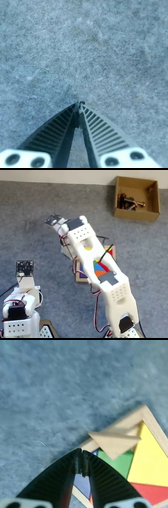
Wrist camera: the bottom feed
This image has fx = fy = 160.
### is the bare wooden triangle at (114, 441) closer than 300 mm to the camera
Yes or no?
yes

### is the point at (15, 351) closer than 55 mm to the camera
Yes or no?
no

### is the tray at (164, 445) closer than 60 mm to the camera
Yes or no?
no

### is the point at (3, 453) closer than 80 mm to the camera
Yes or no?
no

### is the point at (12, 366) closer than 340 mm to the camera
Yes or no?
yes

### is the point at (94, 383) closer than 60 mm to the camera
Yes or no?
no

